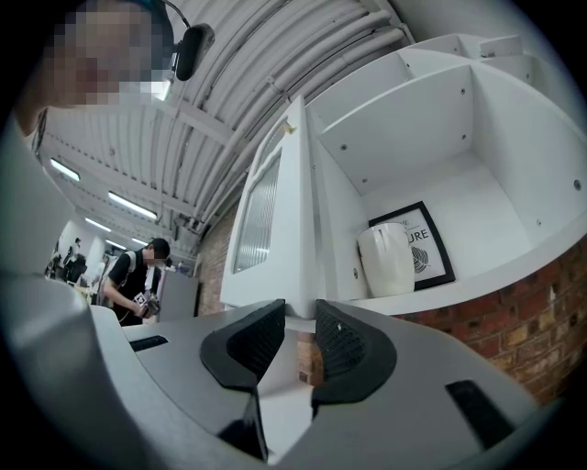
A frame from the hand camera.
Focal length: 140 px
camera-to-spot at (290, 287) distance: 4.6 inches
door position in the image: (276, 229)
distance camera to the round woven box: not found
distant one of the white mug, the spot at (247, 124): the spot at (247, 124)
